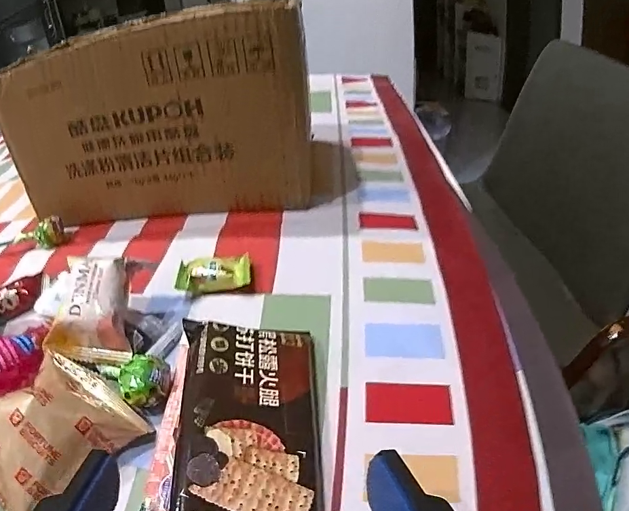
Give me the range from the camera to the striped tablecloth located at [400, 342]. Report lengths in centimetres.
Depth: 20.4 cm.
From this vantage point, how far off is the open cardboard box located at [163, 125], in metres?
Depth: 0.256 m.
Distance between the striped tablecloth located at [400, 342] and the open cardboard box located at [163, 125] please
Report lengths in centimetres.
Looks like 19.8 cm.
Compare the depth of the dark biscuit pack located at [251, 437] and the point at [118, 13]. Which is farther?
The point at [118, 13] is the more distant one.
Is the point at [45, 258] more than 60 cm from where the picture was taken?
nope
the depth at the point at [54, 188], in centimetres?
Roughly 28.5 cm.
